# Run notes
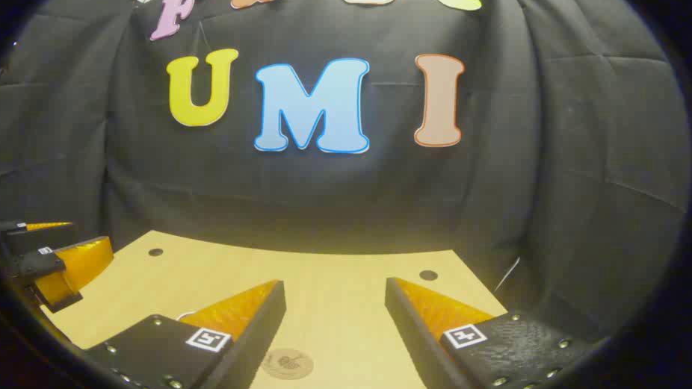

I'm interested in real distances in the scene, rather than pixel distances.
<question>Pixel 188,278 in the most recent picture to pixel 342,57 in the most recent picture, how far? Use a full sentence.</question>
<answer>The vector from pixel 188,278 in the most recent picture to pixel 342,57 in the most recent picture has a length of 79.8 centimetres.</answer>
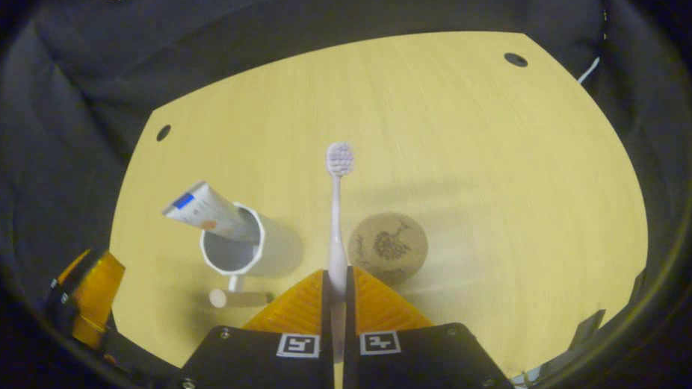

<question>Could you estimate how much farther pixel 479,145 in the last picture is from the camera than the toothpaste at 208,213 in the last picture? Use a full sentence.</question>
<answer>Measured from the camera, pixel 479,145 in the last picture sits behind the toothpaste at 208,213 in the last picture by 12.2 centimetres.</answer>
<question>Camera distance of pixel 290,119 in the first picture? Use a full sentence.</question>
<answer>Looking through the camera, pixel 290,119 in the first picture is about 65.3 centimetres away.</answer>
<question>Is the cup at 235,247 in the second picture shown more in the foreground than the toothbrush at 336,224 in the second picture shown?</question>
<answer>no</answer>
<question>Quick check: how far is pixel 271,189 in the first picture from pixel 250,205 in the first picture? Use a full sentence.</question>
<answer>As the crow flies, pixel 271,189 in the first picture to pixel 250,205 in the first picture is 10.3 centimetres.</answer>
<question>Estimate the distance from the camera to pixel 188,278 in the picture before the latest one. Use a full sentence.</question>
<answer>The range from the camera to pixel 188,278 in the picture before the latest one is 51.6 centimetres.</answer>
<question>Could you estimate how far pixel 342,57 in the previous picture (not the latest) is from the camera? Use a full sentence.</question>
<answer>Measured from the camera, pixel 342,57 in the previous picture (not the latest) is 58.7 centimetres away.</answer>
